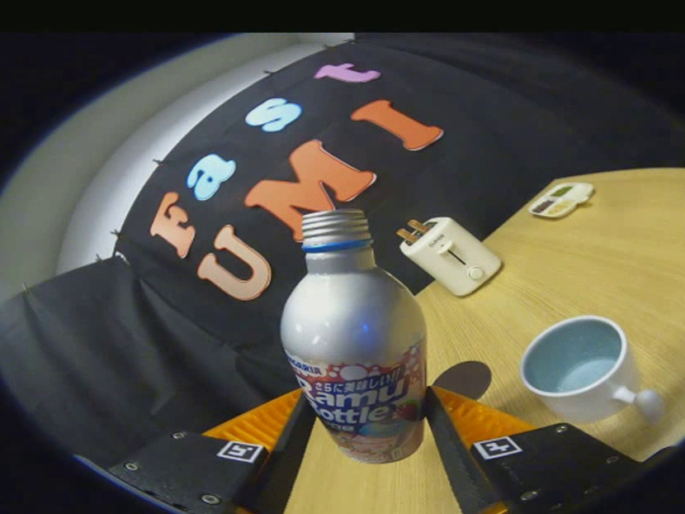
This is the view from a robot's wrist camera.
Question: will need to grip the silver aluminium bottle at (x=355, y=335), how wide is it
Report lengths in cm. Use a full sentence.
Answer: A gripper closing on the silver aluminium bottle at (x=355, y=335) needs an opening of about 6.3 cm.

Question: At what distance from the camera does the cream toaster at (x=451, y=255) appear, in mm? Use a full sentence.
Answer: The cream toaster at (x=451, y=255) lies at roughly 503 mm from the camera.

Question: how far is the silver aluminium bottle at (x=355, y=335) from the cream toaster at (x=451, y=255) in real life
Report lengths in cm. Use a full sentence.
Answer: Measured in 3D, the distance from the cream toaster at (x=451, y=255) to the silver aluminium bottle at (x=355, y=335) is 45.5 cm.

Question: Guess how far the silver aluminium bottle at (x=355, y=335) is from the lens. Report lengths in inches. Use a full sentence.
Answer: Along the camera's viewing axis, the silver aluminium bottle at (x=355, y=335) is 4.0 in out.

